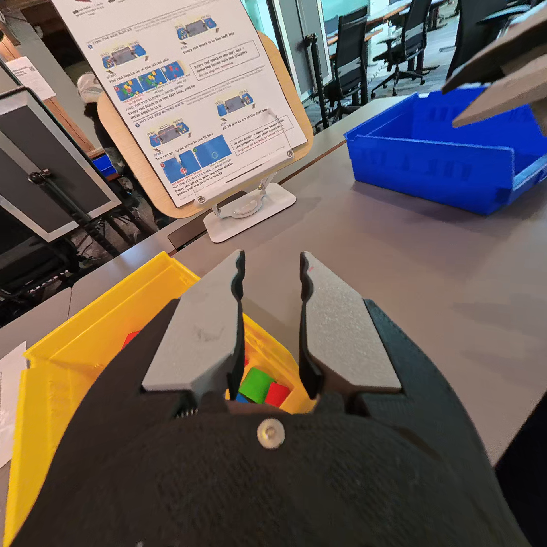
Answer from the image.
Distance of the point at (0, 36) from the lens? Its depth is about 224.5 centimetres.
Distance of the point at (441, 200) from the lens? Its depth is about 38.3 centimetres.
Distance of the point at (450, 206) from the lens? Its depth is about 37.7 centimetres.
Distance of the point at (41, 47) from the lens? Its depth is about 456.5 centimetres.
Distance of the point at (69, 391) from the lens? Its depth is about 28.7 centimetres.
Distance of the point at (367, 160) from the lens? Its depth is about 45.6 centimetres.
